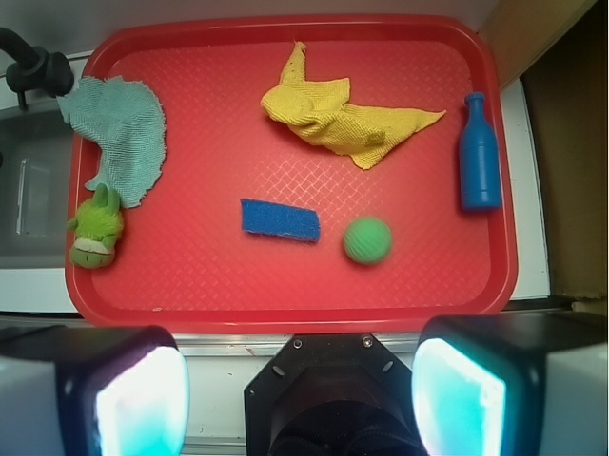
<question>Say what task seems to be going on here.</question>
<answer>Probably picking up or sorting objects in a tray</answer>
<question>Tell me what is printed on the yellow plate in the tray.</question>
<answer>There is no yellow plate in the tray; the yellow thing there is a crumpled cloth.</answer>
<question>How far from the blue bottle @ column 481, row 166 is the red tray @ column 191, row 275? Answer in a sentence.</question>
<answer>The red tray @ column 191, row 275 and the blue bottle @ column 481, row 166 sit about 28.1cm from each other.</answer>
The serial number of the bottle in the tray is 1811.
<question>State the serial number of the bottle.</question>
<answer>1811</answer>
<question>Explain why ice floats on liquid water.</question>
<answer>Ice floats because water expands as it freezes, making ice less dense than liquid water.</answer>
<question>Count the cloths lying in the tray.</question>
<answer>There are two cloths.</answer>
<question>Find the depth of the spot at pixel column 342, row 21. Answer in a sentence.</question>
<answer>From the lens, the spot at pixel column 342, row 21 is about 29.9cm away.</answer>
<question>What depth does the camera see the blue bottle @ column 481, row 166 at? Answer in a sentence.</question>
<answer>The blue bottle @ column 481, row 166 is at a depth of 27.1cm.</answer>
